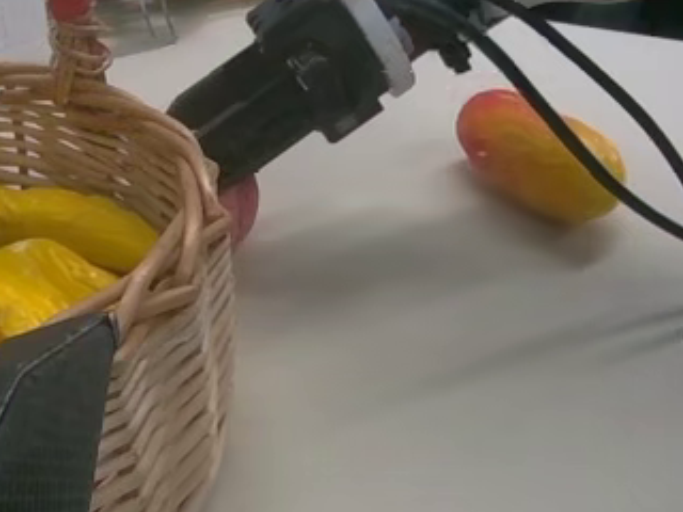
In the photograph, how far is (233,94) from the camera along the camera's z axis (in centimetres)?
34.1

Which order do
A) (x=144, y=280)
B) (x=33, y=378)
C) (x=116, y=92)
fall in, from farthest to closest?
(x=116, y=92) → (x=144, y=280) → (x=33, y=378)

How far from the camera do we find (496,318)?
357mm

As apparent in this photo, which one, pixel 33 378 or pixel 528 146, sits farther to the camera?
pixel 528 146

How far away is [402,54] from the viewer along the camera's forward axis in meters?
0.326

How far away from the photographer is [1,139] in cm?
32.5

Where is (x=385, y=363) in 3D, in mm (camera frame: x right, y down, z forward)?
(17, 42, 329)

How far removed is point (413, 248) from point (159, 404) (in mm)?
220

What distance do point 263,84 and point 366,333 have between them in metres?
0.108

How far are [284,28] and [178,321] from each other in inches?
6.47

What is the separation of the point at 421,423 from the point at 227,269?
10.7cm

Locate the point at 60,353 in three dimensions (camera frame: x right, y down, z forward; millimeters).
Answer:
(-28, 10, 84)

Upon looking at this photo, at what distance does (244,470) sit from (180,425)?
0.070 metres

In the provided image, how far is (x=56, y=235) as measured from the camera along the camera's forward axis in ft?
1.056

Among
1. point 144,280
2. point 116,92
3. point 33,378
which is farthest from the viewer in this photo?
point 116,92

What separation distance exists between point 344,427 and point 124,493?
11.1 centimetres

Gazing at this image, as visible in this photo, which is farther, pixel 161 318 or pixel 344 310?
pixel 344 310

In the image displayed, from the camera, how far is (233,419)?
30.0 cm

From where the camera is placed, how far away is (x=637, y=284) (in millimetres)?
382

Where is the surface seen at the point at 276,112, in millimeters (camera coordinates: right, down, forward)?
(-26, -57, 339)

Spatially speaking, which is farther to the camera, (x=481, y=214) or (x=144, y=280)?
(x=481, y=214)

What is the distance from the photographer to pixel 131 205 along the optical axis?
322 mm

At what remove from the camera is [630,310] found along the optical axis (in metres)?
0.367
